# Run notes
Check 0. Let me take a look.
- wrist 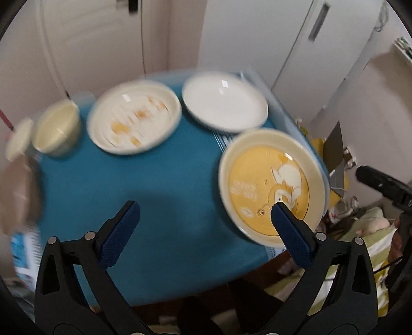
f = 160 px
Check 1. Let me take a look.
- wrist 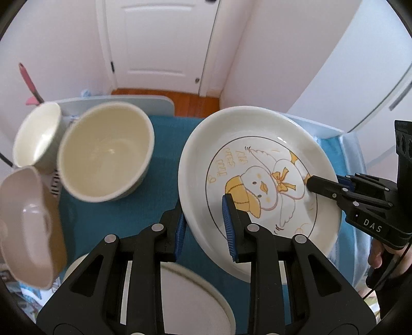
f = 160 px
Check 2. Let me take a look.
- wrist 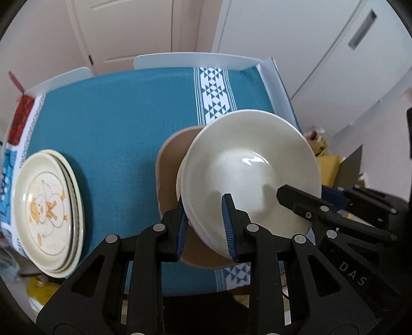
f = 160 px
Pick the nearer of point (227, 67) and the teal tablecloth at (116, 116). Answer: teal tablecloth at (116, 116)
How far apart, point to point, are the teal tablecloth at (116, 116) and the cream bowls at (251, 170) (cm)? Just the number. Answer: 22
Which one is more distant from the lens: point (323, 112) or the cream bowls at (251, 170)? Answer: point (323, 112)
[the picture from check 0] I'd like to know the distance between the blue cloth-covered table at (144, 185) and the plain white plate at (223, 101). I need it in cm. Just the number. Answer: 23
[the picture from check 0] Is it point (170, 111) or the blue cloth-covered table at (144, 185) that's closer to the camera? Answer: blue cloth-covered table at (144, 185)
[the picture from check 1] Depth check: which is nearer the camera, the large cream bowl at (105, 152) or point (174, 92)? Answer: large cream bowl at (105, 152)
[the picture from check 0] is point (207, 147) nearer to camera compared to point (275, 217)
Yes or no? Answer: No.
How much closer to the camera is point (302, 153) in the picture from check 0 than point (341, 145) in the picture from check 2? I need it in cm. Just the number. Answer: 50
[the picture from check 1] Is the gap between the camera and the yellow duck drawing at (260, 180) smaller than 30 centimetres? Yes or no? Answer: Yes.
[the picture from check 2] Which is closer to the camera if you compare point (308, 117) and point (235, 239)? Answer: point (235, 239)
